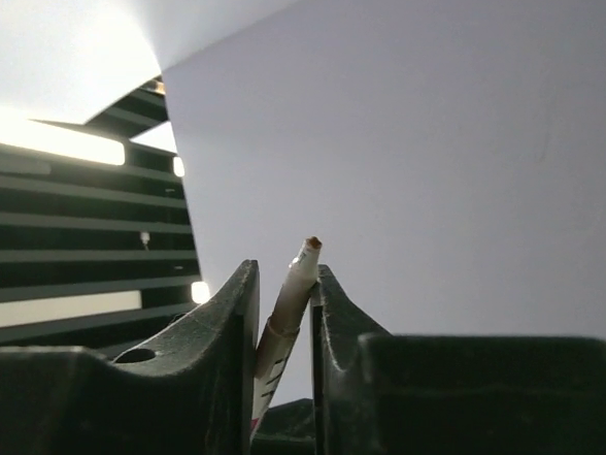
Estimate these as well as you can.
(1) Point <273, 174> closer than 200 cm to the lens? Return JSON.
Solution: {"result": true}
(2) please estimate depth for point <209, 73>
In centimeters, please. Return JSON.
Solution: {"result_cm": 94.5}
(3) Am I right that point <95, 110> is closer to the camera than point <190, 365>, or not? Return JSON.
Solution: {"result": false}
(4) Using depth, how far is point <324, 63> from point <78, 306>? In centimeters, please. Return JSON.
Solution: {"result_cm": 169.5}
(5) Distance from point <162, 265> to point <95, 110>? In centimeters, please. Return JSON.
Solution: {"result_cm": 138.2}
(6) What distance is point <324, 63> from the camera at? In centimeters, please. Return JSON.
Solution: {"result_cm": 81.0}
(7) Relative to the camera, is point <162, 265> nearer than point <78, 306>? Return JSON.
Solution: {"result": false}
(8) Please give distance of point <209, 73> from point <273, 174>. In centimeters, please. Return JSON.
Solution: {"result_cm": 27.3}
